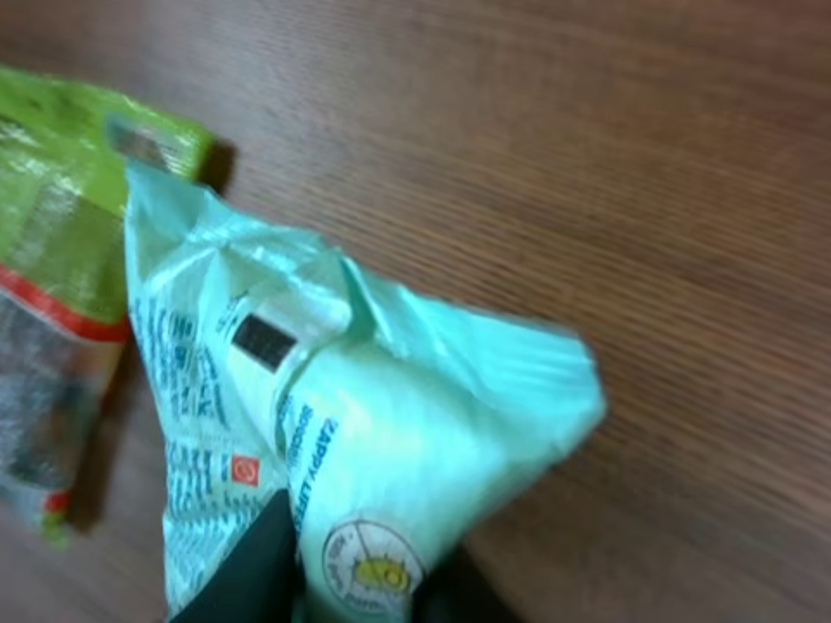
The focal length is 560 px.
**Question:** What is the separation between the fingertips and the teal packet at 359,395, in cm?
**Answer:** 2.8 cm.

